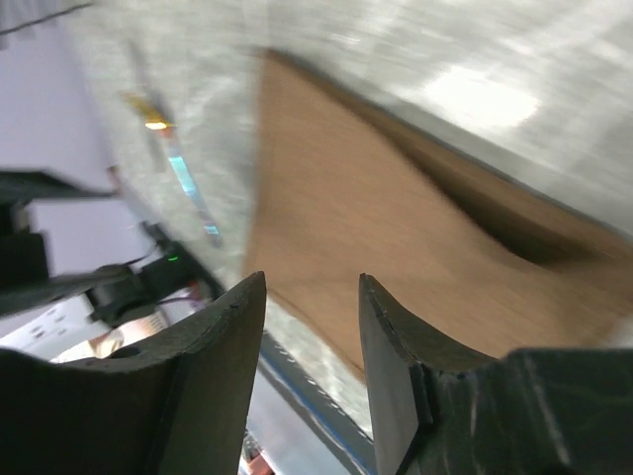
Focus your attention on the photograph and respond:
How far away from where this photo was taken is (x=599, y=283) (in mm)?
157

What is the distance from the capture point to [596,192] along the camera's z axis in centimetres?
14.6

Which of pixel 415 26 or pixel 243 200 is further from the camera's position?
pixel 243 200

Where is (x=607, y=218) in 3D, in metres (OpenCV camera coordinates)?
(0.108, -0.006, 0.147)

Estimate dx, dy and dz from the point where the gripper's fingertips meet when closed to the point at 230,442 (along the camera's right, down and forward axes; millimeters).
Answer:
(-18, 34, -52)

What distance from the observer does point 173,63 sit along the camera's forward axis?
0.364 metres

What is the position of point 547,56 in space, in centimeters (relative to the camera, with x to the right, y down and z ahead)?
(8.1, -6.4, 13.9)

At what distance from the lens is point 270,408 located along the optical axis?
643mm

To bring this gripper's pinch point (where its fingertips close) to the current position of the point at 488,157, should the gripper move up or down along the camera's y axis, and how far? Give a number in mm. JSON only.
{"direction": "up", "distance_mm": 53}

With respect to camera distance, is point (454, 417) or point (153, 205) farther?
point (153, 205)

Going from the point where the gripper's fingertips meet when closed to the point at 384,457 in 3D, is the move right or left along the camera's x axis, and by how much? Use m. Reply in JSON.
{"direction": "right", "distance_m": 0.018}

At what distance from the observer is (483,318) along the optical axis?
0.214 metres

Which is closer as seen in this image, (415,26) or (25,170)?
(415,26)

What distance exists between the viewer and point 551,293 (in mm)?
176

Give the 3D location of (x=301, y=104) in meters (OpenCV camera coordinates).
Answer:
(-0.014, -0.078, 0.231)

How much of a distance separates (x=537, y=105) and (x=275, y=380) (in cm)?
49.3

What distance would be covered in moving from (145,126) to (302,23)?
359 mm

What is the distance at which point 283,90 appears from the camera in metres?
0.236

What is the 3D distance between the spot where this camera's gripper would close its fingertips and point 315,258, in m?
0.165

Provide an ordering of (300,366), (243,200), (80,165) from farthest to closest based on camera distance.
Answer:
(80,165), (300,366), (243,200)

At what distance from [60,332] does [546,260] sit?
0.579 meters

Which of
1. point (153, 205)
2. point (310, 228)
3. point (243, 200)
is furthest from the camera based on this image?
point (153, 205)

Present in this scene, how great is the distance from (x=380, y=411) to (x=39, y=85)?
762 mm

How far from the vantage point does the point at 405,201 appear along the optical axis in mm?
215

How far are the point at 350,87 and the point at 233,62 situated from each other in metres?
0.121

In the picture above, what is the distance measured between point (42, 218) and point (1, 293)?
56.6 cm

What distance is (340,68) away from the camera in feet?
0.704
